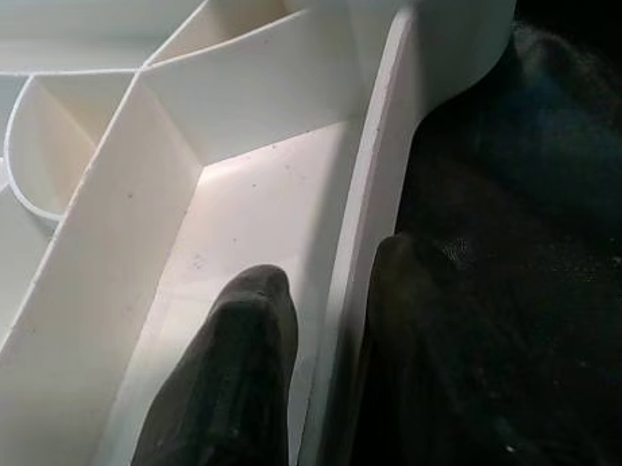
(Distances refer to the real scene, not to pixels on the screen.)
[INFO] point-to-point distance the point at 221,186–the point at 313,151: 2.9 cm
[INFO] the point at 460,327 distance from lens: 6.8 cm
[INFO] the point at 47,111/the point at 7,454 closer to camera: the point at 7,454
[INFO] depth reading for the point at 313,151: 15.2 cm
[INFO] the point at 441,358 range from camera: 6.5 cm
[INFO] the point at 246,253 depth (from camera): 14.0 cm
